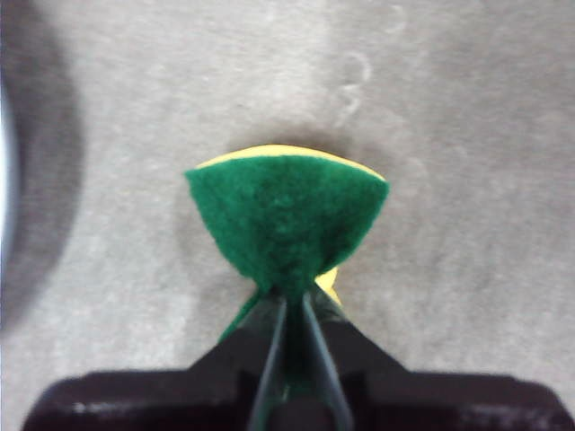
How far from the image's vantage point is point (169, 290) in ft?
0.503

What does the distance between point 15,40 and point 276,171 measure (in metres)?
0.113

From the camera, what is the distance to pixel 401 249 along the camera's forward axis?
15.3 cm

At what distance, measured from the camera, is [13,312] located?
0.504 ft

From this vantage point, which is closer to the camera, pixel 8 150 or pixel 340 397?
pixel 340 397

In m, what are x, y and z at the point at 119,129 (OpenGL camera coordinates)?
(-0.066, 0.032, -0.153)

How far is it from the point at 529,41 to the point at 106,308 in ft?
0.617

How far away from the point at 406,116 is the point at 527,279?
7.6 cm

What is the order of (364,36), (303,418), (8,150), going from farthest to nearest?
(364,36), (8,150), (303,418)

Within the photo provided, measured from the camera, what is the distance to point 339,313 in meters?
0.107

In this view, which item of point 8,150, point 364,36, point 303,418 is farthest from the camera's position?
point 364,36

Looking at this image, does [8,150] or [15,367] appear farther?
[15,367]

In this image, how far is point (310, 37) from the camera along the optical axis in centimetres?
15.2

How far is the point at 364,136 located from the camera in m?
0.152

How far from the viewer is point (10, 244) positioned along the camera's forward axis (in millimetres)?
152

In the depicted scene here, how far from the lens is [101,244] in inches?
6.03

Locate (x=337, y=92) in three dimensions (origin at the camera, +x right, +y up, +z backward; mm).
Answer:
(16, 46, -152)

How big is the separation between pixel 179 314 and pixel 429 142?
115mm

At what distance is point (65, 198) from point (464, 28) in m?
0.163

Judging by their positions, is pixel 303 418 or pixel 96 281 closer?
pixel 303 418

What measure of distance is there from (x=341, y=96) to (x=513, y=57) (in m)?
0.066

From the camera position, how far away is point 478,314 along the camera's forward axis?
153 mm

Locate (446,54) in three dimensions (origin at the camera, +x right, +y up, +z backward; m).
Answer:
(0.057, 0.060, -0.152)
